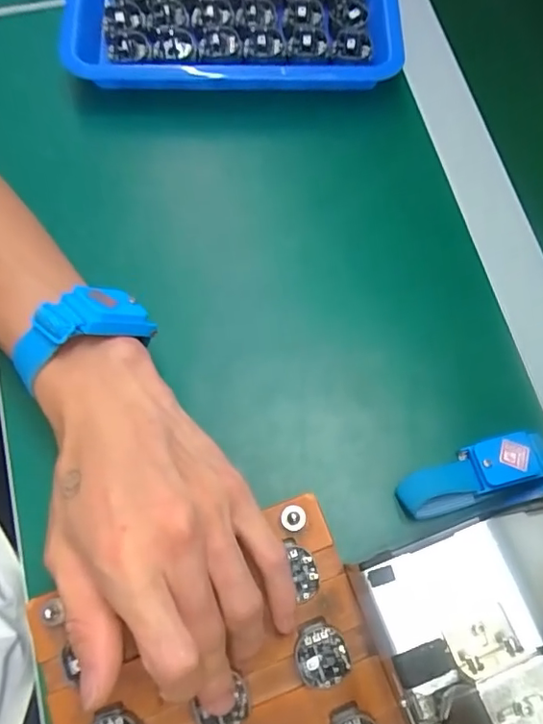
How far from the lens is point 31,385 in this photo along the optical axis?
0.835ft

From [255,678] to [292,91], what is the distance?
0.353 m

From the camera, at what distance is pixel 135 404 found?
243 mm

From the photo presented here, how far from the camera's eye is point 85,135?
389mm

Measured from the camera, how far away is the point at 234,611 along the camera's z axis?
209 millimetres

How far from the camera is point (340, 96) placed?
0.371m

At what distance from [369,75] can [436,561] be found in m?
0.304

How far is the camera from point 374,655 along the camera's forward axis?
0.786 feet

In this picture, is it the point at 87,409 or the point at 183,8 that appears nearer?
the point at 87,409

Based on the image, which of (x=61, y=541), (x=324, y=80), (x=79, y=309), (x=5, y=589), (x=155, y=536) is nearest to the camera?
(x=155, y=536)

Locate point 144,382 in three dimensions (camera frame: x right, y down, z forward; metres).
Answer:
(-0.059, 0.011, 0.254)

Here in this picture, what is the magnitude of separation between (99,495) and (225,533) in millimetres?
52

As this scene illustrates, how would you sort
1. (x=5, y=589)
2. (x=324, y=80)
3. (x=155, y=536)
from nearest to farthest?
(x=155, y=536), (x=324, y=80), (x=5, y=589)

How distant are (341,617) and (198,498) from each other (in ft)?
0.322

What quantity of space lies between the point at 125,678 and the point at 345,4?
434mm

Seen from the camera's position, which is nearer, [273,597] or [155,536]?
[155,536]

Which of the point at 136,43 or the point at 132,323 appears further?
the point at 136,43

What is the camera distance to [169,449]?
0.751ft

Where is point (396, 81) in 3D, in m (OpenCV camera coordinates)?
(0.080, -0.175, 0.354)

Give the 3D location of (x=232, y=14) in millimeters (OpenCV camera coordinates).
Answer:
(-25, -231, 389)

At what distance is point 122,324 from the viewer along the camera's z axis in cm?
25.6

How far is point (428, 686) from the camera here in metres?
0.178

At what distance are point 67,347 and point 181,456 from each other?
7.4 centimetres
